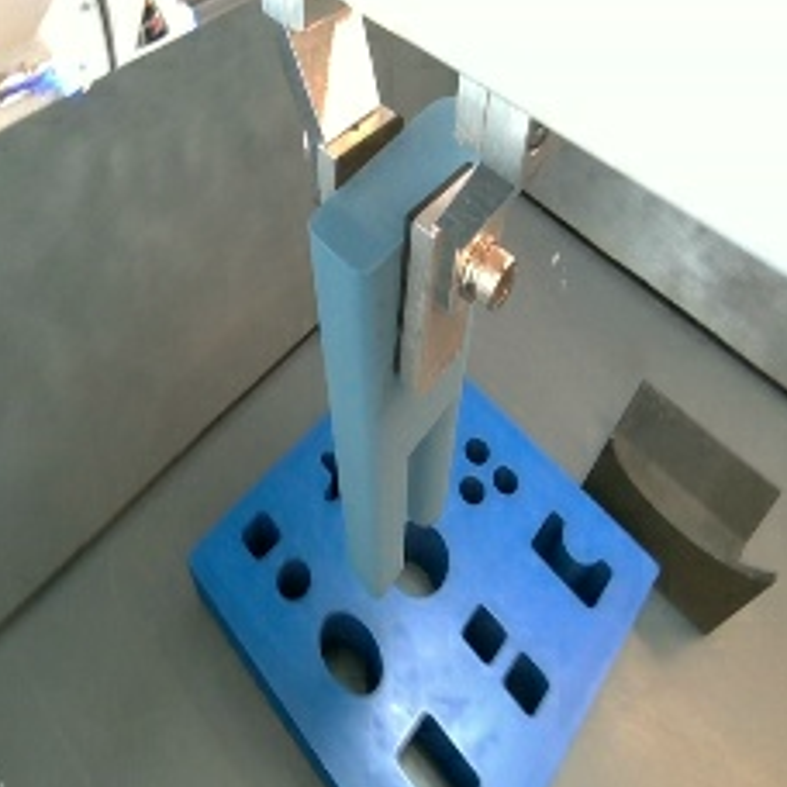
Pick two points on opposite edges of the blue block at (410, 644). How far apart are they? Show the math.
Actual size ~ 23.0 cm
Edges: (305, 750), (571, 484)
Size in pixels = sqrt((571 - 305)**2 + (750 - 484)**2) = 376 px
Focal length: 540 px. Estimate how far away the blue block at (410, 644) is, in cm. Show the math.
Distance = focal length * actual size / size in pixels = 540 * 23.0 / 376 = 33.0 cm
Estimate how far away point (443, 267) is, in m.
0.111
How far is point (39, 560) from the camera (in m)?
0.381
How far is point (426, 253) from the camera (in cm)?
11.1
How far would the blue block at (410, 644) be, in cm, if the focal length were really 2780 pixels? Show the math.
Distance = focal length * actual size / size in pixels = 2780 * 23.0 / 376 = 170.1 cm
